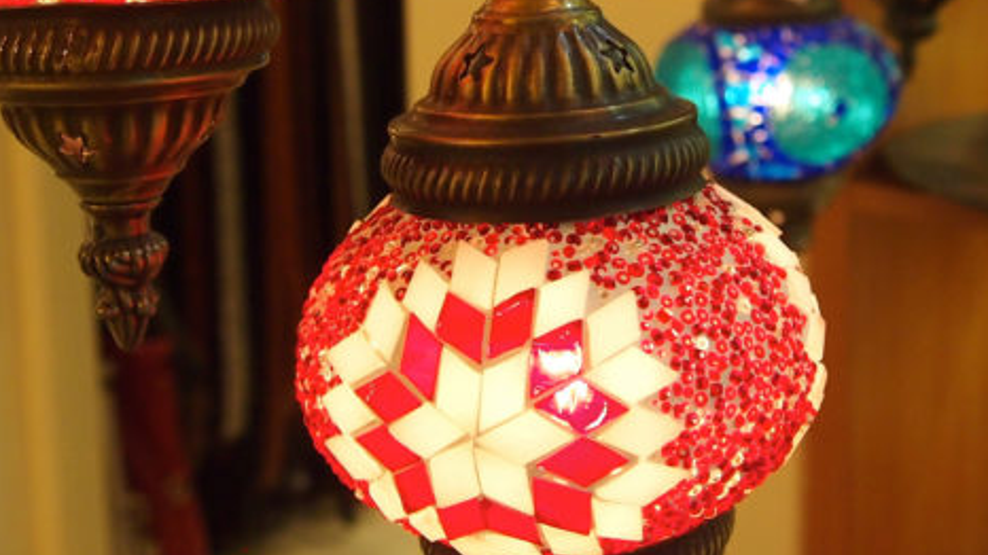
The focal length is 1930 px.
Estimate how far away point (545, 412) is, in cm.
42.5
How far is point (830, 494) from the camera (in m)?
1.048
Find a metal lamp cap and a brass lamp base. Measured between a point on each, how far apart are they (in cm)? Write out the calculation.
Metal lamp cap: pixel (543, 119), depth: about 43.8 cm
Brass lamp base: pixel (113, 111), depth: about 46.8 cm
Difference across the image: about 10.4 cm
Depth difference = 46.8 - 43.8 = 3.0 cm
Distance = sqrt(difference across the image^2 + depth difference^2) = sqrt(10.4^2 + 3.0^2) = 10.8 cm
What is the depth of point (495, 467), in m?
0.429
